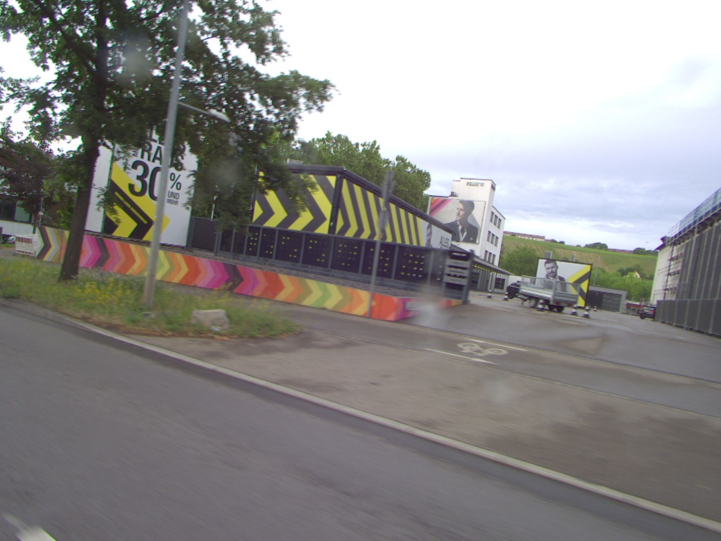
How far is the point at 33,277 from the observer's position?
1223cm

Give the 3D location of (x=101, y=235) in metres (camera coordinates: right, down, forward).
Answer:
(-12.20, -1.57, 20.90)

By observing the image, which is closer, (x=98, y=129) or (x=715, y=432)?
(x=715, y=432)

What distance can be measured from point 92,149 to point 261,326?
6959 mm

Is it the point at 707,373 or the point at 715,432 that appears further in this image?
the point at 707,373

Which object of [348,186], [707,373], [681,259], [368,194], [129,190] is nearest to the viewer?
[707,373]

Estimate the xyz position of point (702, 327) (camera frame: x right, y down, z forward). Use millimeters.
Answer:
(19856, 3152, 25913)

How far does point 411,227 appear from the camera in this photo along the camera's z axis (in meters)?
36.7

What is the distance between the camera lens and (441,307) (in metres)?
15.9

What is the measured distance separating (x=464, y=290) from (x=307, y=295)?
7.23 meters

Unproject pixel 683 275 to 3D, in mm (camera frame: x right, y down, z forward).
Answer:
(36378, 532, 50445)

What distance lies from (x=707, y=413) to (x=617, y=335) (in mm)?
9205

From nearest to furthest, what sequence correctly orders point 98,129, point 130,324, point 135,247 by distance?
point 130,324 < point 98,129 < point 135,247

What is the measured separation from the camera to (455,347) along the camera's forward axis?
31.6ft

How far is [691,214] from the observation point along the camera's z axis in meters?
50.4

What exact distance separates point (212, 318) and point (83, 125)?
5.79m

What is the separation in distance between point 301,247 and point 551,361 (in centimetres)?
1483

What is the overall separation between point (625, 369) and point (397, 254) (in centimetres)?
1149

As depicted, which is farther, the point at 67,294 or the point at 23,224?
the point at 23,224

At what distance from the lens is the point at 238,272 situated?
52.1 ft

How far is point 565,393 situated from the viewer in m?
6.66

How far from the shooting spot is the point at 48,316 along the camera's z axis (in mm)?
8823

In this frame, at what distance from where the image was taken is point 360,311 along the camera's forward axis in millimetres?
13264
